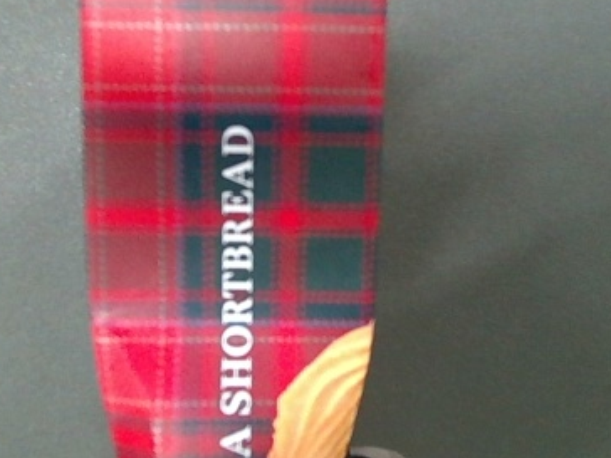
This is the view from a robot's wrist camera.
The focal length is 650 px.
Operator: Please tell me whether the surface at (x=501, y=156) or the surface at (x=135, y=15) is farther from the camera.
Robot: The surface at (x=501, y=156) is farther.
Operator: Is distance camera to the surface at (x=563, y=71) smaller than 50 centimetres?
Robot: Yes
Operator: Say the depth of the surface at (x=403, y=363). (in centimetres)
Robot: Its depth is about 20.5 centimetres.
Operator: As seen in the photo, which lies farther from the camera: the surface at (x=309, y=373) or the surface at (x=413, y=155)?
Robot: The surface at (x=413, y=155) is farther.
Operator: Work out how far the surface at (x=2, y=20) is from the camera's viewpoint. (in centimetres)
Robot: 18.0 centimetres, roughly.
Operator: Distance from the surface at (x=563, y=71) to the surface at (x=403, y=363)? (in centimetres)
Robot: Around 10.0 centimetres, point to point.
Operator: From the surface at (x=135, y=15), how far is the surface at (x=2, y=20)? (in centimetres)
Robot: Roughly 11.6 centimetres.
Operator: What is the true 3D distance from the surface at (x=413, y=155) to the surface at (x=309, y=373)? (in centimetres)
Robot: Straight line: 11.0 centimetres.
